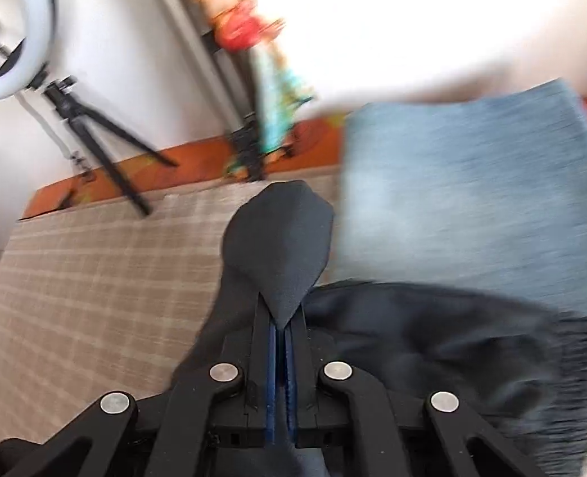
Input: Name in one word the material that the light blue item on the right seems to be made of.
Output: Fabric
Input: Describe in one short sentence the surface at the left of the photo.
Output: It is a beige surface with a faint checked pattern.
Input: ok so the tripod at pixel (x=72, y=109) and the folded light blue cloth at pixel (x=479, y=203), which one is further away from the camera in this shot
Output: The tripod, it's more distant.
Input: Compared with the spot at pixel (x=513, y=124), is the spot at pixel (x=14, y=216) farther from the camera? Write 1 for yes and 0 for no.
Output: 1
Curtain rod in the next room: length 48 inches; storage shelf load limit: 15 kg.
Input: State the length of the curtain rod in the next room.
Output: 48 inches
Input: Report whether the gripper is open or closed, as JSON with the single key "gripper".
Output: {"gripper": "closed"}
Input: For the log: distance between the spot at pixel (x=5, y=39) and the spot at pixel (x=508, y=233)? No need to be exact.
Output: I get 60 cm.
